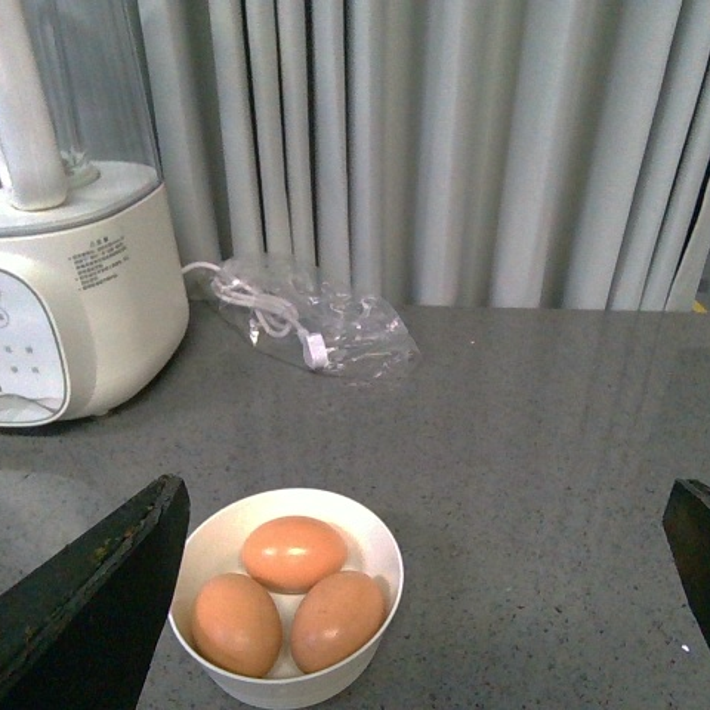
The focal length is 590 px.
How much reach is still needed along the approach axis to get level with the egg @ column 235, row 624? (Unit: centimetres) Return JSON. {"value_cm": 10.1}
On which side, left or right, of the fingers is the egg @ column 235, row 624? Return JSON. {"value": "left"}
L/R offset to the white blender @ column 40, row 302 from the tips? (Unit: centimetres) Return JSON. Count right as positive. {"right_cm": -22.7}
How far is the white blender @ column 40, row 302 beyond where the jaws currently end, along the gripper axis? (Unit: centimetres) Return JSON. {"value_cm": 28.0}
